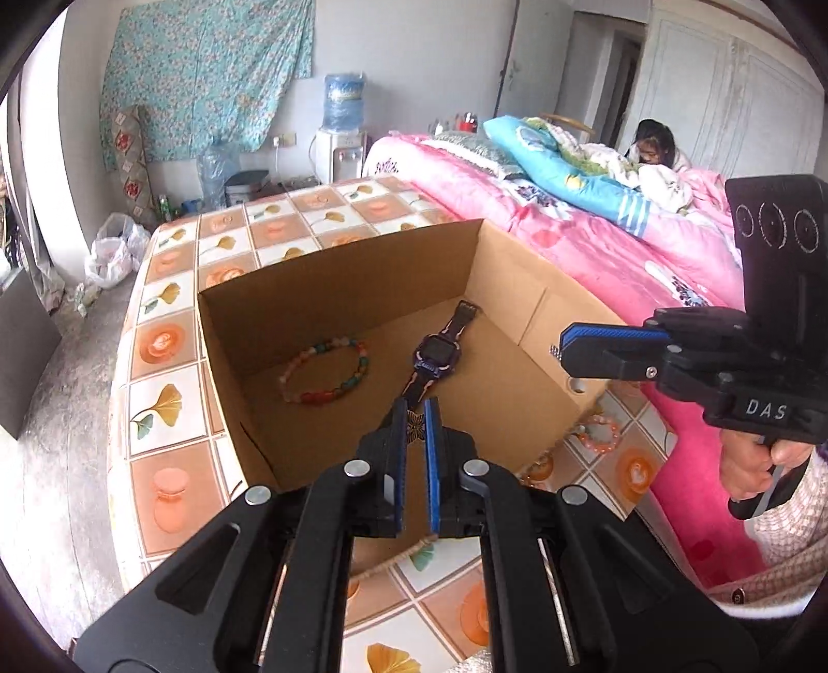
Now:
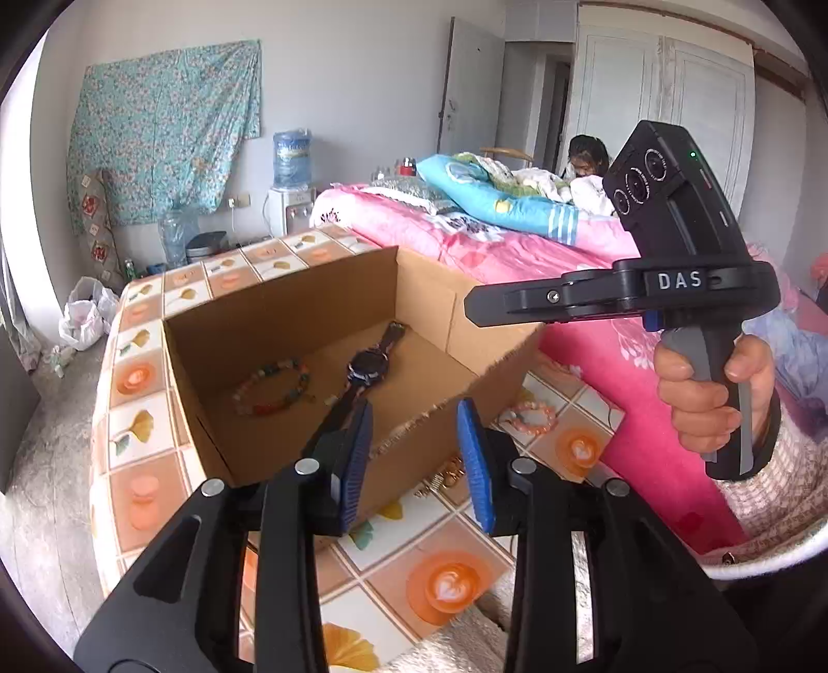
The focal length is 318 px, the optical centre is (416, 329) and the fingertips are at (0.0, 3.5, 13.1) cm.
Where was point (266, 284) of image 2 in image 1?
[322, 250]
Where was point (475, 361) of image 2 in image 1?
[550, 361]
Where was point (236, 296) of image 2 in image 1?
[285, 265]
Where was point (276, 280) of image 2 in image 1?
[334, 247]
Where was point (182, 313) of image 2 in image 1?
[219, 278]
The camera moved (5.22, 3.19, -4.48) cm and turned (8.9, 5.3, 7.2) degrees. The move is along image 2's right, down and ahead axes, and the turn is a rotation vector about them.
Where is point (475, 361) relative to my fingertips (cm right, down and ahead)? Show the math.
Match in image 1: (550, 361)
Lens distortion: too large to triangulate
Estimated depth ≈ 37.2 cm
Right of the camera = (x - centre x) * depth / focal length = (475 - 416) * 37.2 / 318 = 6.9 cm
Down from the camera = (y - centre y) * depth / focal length = (361 - 329) * 37.2 / 318 = 3.7 cm
From the fingertips = (right, down, depth) - fingertips = (6.9, 3.7, 37.2) - (0.0, 3.5, 13.1) = (6.9, 0.2, 24.1) cm
Would the fingertips close on that exact spot? no
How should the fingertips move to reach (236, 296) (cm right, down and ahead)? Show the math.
Match in image 1: (285, 265)
Lens distortion: significant, but it mostly cancels in the depth
Corrected for the turn = (285, 265) rotated by (-8.9, -5.3, -7.2) degrees = (247, 333)
Shift in y = 333 - 296 = 37 px
Pixels from centre = 333 - 329 = 4 px
Depth = (focal length * move down - pixels from centre * move ahead) / shift = (318 * 3.19 - 4 * (-4.48)) / 37 = (1014.42 - (-17.92)) / 37 = 1032.34 / 37 = 27.9 cm
Right of the camera ≈ -17.8 cm
Down from the camera ≈ -3.3 cm
From the fingertips = (right, down, depth) - fingertips = (-17.8, -3.3, 27.9) - (0.0, 3.5, 13.1) = (-17.8, -6.8, 14.8) cm
Would the fingertips close on that exact spot? no
